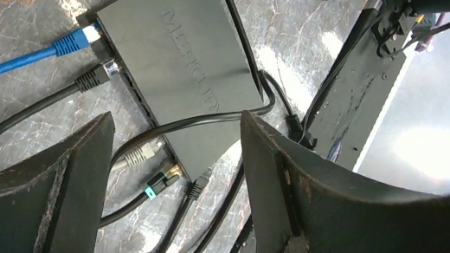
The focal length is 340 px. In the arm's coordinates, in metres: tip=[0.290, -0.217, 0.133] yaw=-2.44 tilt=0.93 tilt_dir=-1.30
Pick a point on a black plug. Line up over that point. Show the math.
Black plug: pixel (99, 76)
Going straight down, the gripper lands at: (95, 94)
Offset right in the image: about -0.001 m
Offset up in the image: about 0.014 m
Image right, in the arm's axes = (cos(yaw), sin(yaw)) = (cos(-2.44), sin(-2.44)) = (-0.764, -0.645)
Image up, in the arm's axes = (-sin(yaw), cos(yaw)) = (0.645, -0.764)
Move = offset right * image right + offset up * image up = -0.001 * (-0.764, -0.645) + 0.014 * (0.645, -0.764) = (0.010, -0.010) m
Target = tip + move = (0.290, -0.217) + (0.010, -0.010) = (0.300, -0.227) m
Length of the move = sqrt(0.010^2 + (-0.010)^2) = 0.014 m
Lined up already (within 0.02 m)? 0.014 < 0.02, so yes
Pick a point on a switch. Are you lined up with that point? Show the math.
Switch: pixel (183, 55)
Going straight down, the gripper lands at: (95, 94)
Offset right in the image: about 0.064 m
Offset up in the image: about 0.029 m
Image right, in the arm's axes = (cos(yaw), sin(yaw)) = (cos(-2.44), sin(-2.44)) = (-0.764, -0.645)
Image up, in the arm's axes = (-sin(yaw), cos(yaw)) = (0.645, -0.764)
Move = offset right * image right + offset up * image up = 0.064 * (-0.764, -0.645) + 0.029 * (0.645, -0.764) = (-0.030, -0.063) m
Target = tip + move = (0.290, -0.217) + (-0.030, -0.063) = (0.260, -0.280) m
Length of the move = sqrt((-0.030)^2 + (-0.063)^2) = 0.070 m
Lined up (within 0.02 m)? 0.070 >= 0.02, so no
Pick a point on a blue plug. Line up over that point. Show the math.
Blue plug: pixel (76, 41)
Going straight down, the gripper lands at: (95, 94)
Offset right in the image: about -0.018 m
Offset up in the image: about 0.040 m
Image right, in the arm's axes = (cos(yaw), sin(yaw)) = (cos(-2.44), sin(-2.44)) = (-0.764, -0.645)
Image up, in the arm's axes = (-sin(yaw), cos(yaw)) = (0.645, -0.764)
Move = offset right * image right + offset up * image up = -0.018 * (-0.764, -0.645) + 0.040 * (0.645, -0.764) = (0.040, -0.019) m
Target = tip + move = (0.290, -0.217) + (0.040, -0.019) = (0.330, -0.236) m
Length of the move = sqrt(0.040^2 + (-0.019)^2) = 0.044 m
Lined up already (within 0.02 m)? 0.044 >= 0.02, so no
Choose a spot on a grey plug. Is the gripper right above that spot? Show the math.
Grey plug: pixel (140, 153)
Going straight down, the gripper lands at: (95, 94)
Offset right in the image: about 0.032 m
Offset up in the image: about -0.048 m
Image right, in the arm's axes = (cos(yaw), sin(yaw)) = (cos(-2.44), sin(-2.44)) = (-0.764, -0.645)
Image up, in the arm's axes = (-sin(yaw), cos(yaw)) = (0.645, -0.764)
Move = offset right * image right + offset up * image up = 0.032 * (-0.764, -0.645) + (-0.048) * (0.645, -0.764) = (-0.055, 0.016) m
Target = tip + move = (0.290, -0.217) + (-0.055, 0.016) = (0.235, -0.201) m
Length of the move = sqrt((-0.055)^2 + 0.016^2) = 0.057 m
Lined up (within 0.02 m)? 0.057 >= 0.02, so no
